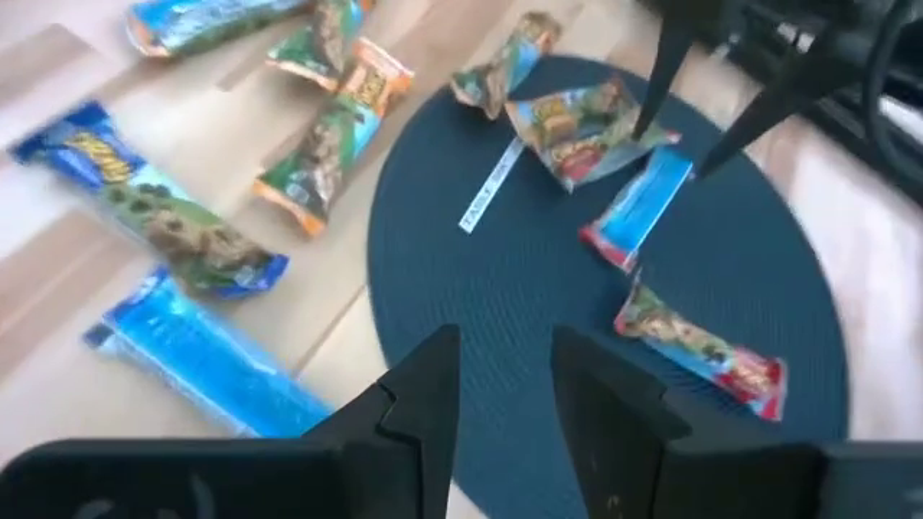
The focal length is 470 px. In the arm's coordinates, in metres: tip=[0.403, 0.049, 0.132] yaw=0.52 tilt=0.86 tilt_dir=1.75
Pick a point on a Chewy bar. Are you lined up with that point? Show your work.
Chewy bar: pixel (219, 261)
Going straight down, the gripper lands at: (380, 414)
Offset right in the image ~ -0.084 m
Offset up in the image ~ 0.062 m
Image right, in the arm's axes = (cos(yaw), sin(yaw)) = (cos(0.52), sin(0.52)) = (0.868, 0.497)
Image up, in the arm's axes = (-sin(yaw), cos(yaw)) = (-0.497, 0.868)
Move = offset right * image right + offset up * image up = -0.084 * (0.868, 0.497) + 0.062 * (-0.497, 0.868) = (-0.104, 0.012) m
Goal = tip + move = (0.403, 0.049) + (-0.104, 0.012) = (0.299, 0.061) m
Distance to move = sqrt((-0.104)**2 + 0.012**2) = 0.105 m
Lined up (within 0.02 m)? 0.105 >= 0.02, so no
